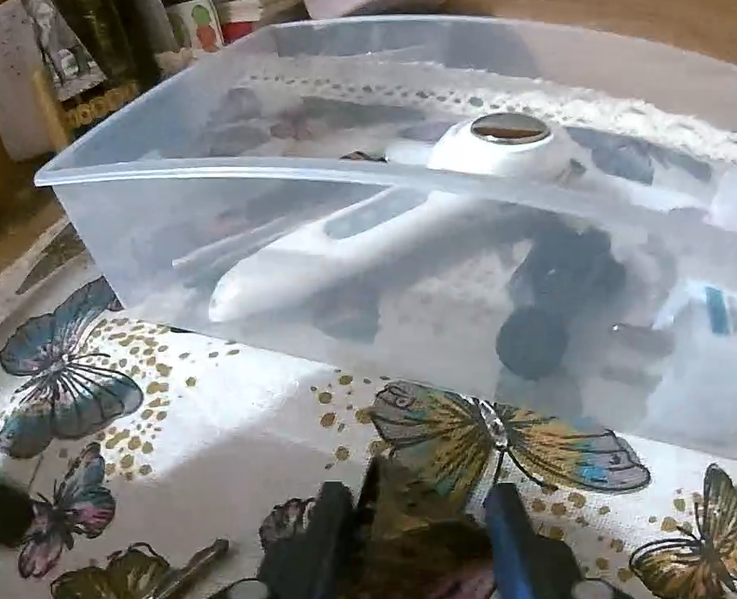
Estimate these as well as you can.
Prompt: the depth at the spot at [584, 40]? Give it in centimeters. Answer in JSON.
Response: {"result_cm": 18.7}

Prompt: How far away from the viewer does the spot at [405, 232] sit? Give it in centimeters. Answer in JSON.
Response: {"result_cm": 10.5}

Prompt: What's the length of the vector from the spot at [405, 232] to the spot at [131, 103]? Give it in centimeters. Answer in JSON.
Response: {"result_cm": 14.0}

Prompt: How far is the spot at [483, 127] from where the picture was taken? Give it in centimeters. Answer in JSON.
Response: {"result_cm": 18.5}

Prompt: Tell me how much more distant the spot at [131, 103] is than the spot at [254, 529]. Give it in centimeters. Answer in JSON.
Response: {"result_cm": 5.3}

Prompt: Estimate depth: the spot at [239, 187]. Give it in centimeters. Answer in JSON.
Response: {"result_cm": 11.4}

